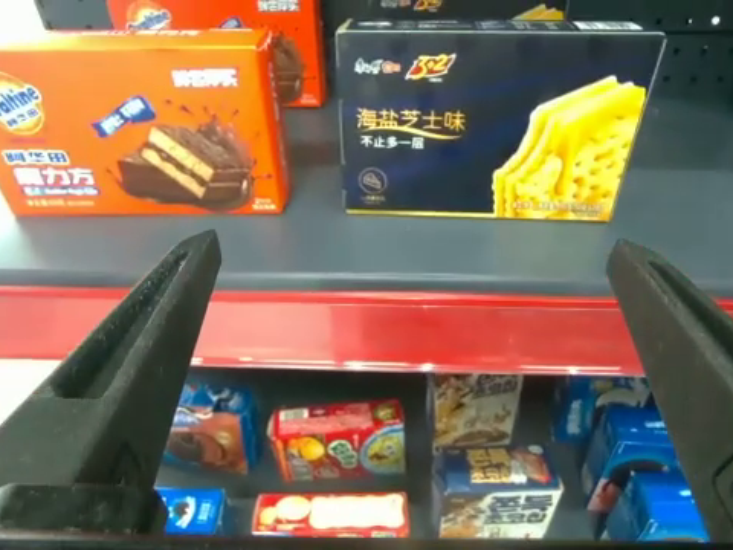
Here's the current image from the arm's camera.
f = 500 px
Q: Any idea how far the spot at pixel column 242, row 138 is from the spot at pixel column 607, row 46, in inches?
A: 7.6 in
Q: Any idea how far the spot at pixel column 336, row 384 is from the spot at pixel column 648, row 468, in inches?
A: 12.9 in
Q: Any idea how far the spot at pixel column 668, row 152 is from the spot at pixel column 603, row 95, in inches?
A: 6.8 in
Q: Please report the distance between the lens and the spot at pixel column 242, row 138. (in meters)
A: 0.282 m
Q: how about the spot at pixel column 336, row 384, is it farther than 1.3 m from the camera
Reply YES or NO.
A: NO
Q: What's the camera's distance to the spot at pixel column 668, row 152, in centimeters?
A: 38.8 cm
